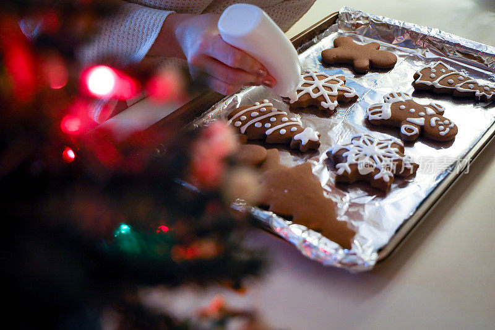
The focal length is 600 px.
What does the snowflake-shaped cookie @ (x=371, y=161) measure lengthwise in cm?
9.5
